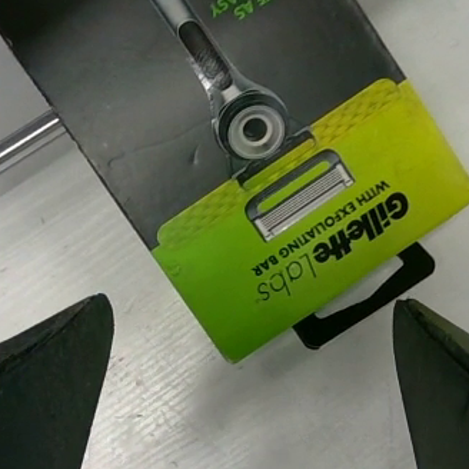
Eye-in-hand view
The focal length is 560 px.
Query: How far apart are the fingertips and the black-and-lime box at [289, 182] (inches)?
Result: 1.7
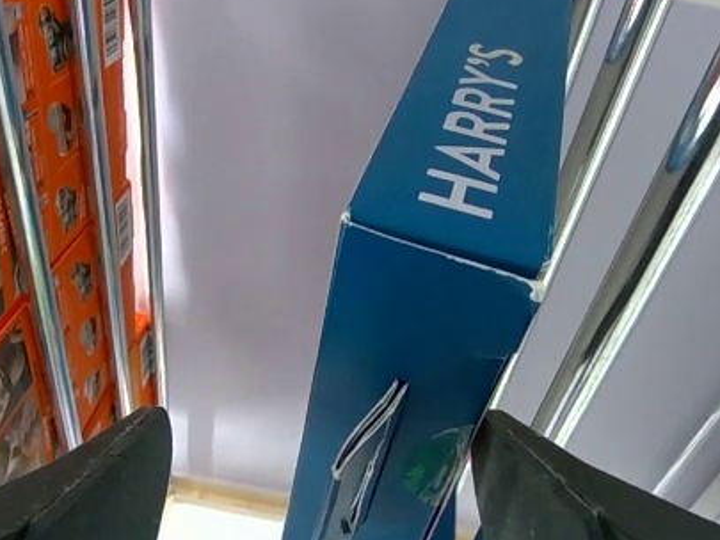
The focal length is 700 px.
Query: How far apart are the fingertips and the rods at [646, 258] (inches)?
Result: 2.9
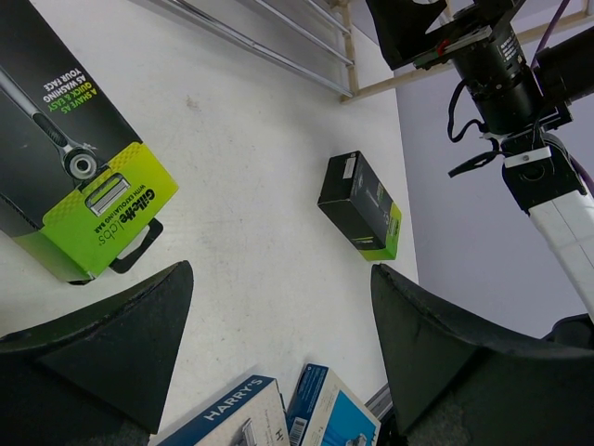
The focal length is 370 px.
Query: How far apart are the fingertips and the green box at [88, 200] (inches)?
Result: 6.4
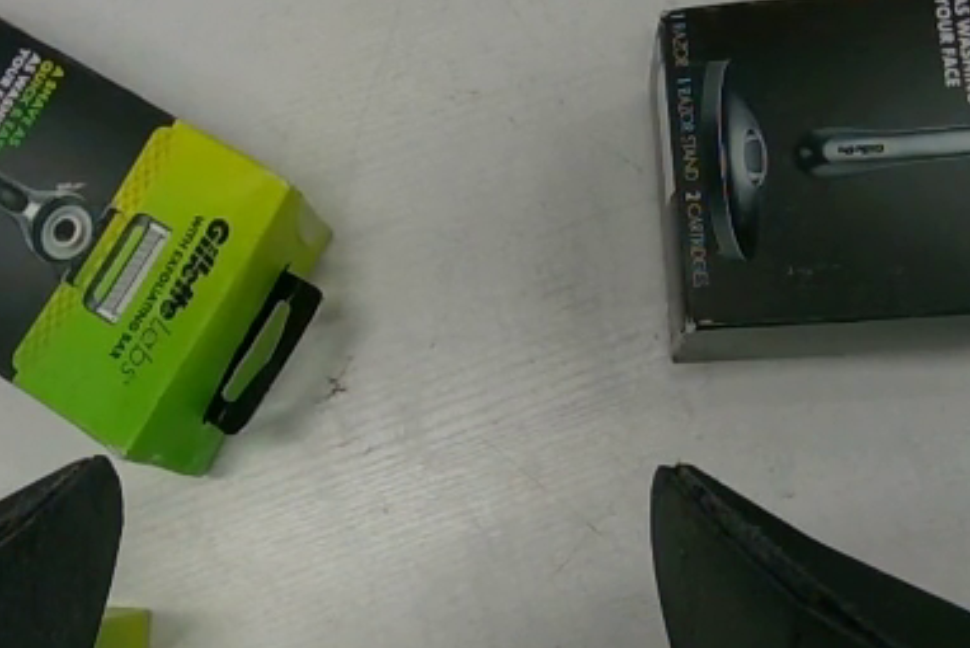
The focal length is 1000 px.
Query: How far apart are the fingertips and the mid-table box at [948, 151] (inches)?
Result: 8.1
